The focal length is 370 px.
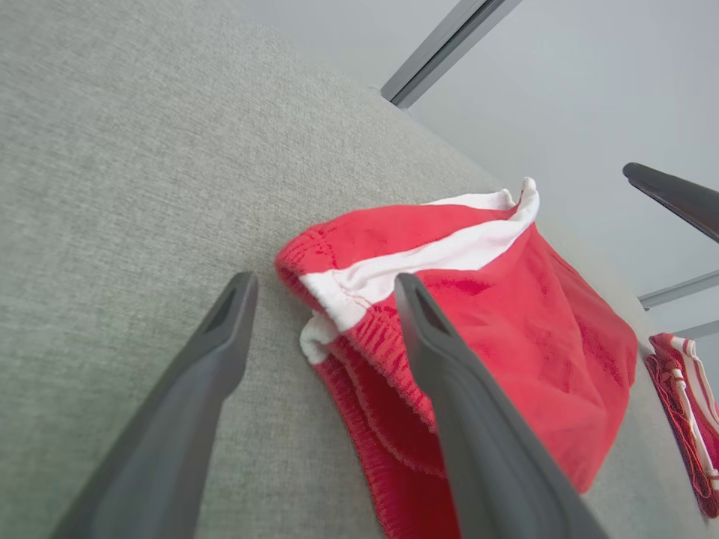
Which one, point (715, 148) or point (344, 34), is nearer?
point (344, 34)

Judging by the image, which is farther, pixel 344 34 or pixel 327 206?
pixel 344 34

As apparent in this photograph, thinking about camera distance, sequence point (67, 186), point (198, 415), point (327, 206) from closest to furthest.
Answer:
point (198, 415), point (67, 186), point (327, 206)

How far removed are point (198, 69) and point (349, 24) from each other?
424 mm

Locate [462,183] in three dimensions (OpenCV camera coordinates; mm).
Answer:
(87, -74, 315)

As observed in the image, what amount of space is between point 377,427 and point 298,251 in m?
0.070

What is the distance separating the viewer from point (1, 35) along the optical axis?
0.393ft

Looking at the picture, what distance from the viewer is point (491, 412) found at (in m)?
0.066

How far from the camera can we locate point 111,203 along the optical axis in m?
0.120

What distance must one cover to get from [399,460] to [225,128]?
0.529 feet

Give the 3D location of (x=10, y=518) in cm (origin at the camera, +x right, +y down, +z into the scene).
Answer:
(-8.1, 5.8, 7.6)

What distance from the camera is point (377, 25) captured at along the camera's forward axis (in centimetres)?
51.5

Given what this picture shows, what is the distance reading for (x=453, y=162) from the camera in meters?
0.331

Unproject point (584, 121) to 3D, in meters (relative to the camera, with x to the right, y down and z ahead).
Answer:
(0.397, -0.262, 0.650)

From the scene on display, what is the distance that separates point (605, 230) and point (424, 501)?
0.963 m

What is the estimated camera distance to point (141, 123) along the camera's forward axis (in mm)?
141

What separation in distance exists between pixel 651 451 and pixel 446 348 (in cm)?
34.9

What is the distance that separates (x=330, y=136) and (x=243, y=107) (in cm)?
5.6

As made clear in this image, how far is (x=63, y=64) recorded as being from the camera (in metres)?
0.130

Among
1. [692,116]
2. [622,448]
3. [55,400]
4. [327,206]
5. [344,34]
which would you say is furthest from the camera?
[692,116]

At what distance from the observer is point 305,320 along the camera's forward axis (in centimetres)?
14.8

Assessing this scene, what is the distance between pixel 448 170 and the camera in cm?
31.3
